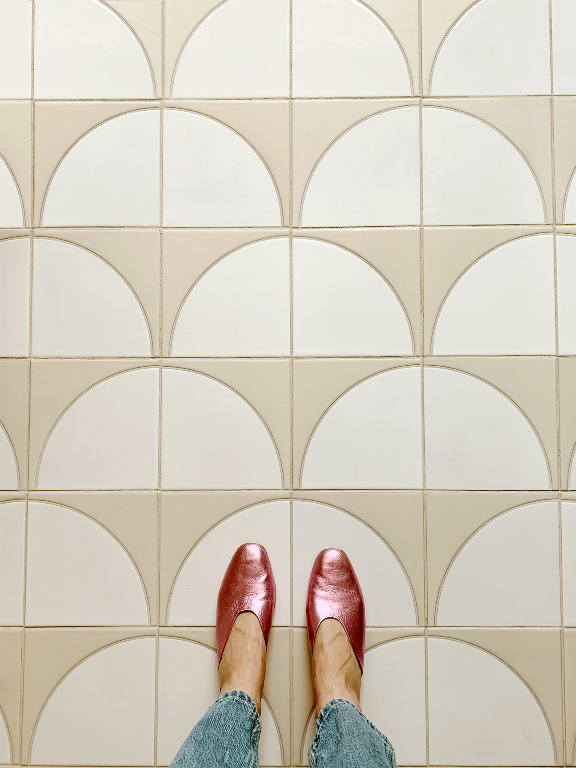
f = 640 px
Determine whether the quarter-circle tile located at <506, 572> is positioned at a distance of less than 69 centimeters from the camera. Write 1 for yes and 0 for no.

0

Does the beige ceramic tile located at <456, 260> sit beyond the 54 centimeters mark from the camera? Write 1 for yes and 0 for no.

1

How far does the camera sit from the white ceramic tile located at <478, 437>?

Somewhere near 96.4 centimeters.

